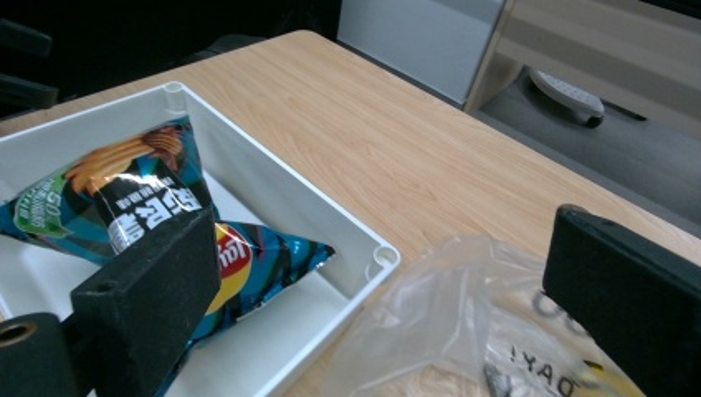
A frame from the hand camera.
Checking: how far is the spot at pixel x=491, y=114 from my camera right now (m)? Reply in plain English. The spot at pixel x=491, y=114 has a depth from the camera of 1.664 m.
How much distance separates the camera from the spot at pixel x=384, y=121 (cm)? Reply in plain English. The spot at pixel x=384, y=121 sits 49.9 cm from the camera.
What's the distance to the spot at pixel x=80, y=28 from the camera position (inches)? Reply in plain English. Seen from the camera, the spot at pixel x=80, y=28 lies at a depth of 31.3 in.
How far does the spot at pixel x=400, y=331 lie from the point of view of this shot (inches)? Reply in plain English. The distance from the camera to the spot at pixel x=400, y=331 is 9.3 in.
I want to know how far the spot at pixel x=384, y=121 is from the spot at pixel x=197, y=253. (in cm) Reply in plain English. Taking depth into account, the spot at pixel x=384, y=121 and the spot at pixel x=197, y=253 are 44.1 cm apart.
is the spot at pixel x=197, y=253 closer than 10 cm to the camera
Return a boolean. True
